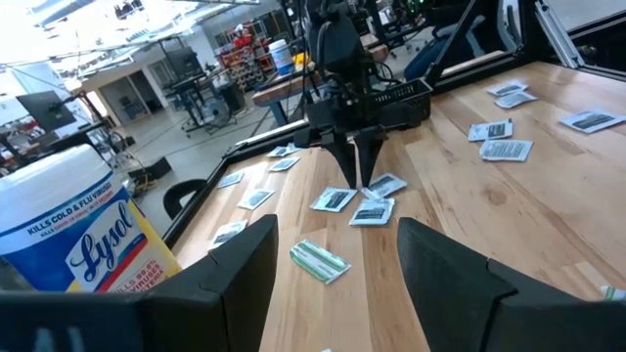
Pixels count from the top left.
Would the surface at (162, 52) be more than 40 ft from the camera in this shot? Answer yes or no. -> no
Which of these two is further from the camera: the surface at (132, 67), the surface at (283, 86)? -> surface at (132, 67)
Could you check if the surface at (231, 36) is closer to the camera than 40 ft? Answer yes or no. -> yes
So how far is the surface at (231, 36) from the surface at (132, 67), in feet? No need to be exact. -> 5
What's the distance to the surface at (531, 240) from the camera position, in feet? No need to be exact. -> 1
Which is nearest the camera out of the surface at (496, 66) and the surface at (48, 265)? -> surface at (48, 265)
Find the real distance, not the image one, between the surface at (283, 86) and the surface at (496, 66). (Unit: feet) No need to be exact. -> 3
